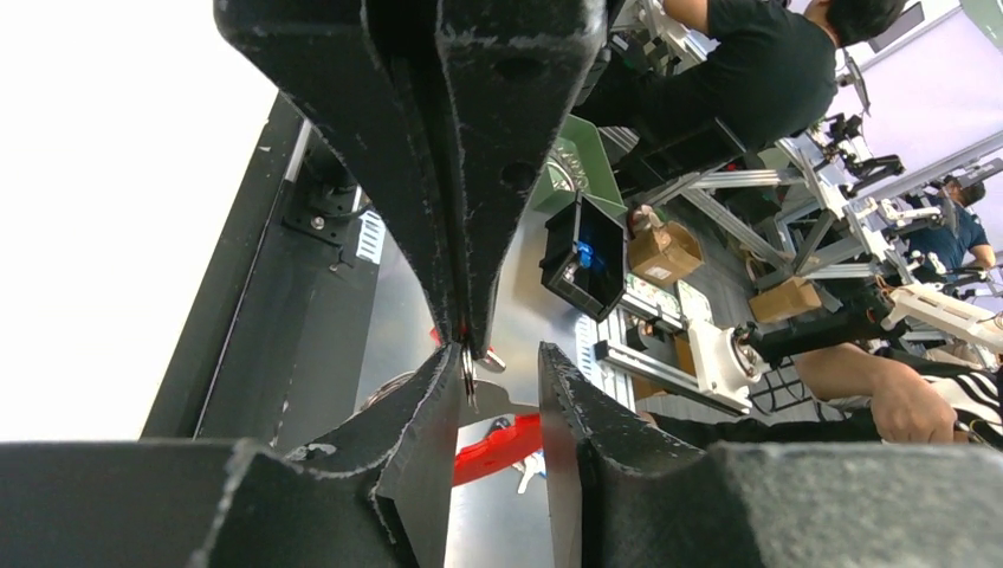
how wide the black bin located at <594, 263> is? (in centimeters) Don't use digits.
sixteen centimetres

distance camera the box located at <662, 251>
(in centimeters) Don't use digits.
two hundred sixty-three centimetres

